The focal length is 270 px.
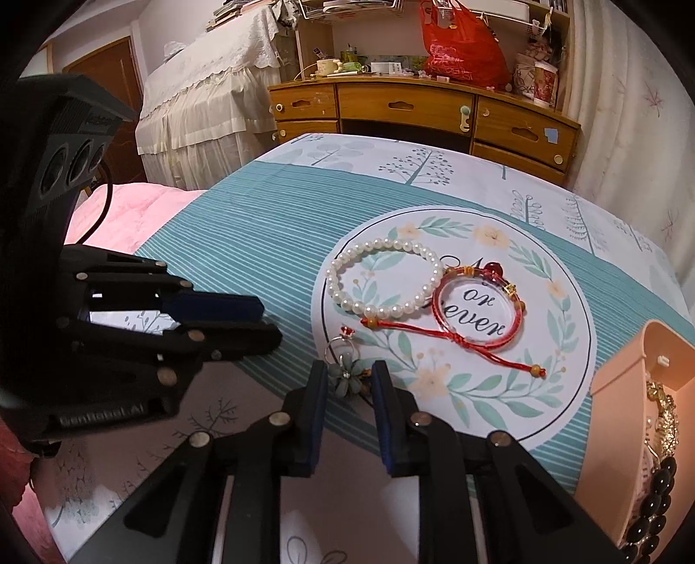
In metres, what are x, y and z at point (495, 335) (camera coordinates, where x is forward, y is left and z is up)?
(0.137, -0.085, -0.021)

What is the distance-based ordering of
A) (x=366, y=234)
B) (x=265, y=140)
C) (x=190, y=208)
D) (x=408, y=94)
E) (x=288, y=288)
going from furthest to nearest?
(x=265, y=140) → (x=408, y=94) → (x=190, y=208) → (x=366, y=234) → (x=288, y=288)

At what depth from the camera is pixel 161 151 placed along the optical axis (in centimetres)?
125.4

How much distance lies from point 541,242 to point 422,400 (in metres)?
0.178

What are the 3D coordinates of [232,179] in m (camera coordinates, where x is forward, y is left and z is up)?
(0.305, 0.155, 0.159)

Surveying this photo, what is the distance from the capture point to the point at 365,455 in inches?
4.14

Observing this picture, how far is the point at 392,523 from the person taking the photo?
0.083 metres

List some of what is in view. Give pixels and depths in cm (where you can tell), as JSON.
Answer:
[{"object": "red cord bracelet", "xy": [476, 310]}, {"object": "pearl bracelet", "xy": [385, 278]}, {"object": "red stone", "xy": [347, 330], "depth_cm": 14.1}, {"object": "pink box", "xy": [626, 369]}, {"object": "grey-green flower brooch", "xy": [346, 373], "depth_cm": 12.8}]

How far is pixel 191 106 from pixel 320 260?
1471 mm

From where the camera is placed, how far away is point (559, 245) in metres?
0.182

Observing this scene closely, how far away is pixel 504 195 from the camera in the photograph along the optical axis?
9.23 inches

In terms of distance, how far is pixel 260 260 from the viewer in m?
0.193

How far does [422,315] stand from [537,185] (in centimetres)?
27.2

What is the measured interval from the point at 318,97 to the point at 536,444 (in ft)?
3.639

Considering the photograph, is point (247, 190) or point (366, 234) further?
point (247, 190)

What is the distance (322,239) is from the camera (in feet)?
0.661

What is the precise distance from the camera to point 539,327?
13.6cm

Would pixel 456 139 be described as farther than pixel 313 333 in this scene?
Yes
